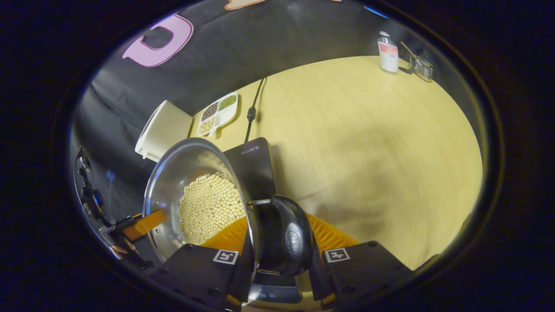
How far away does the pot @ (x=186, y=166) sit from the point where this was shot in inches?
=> ~8.5 in
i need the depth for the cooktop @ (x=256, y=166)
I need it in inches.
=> ~7.6 in
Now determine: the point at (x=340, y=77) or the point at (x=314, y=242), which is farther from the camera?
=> The point at (x=340, y=77)
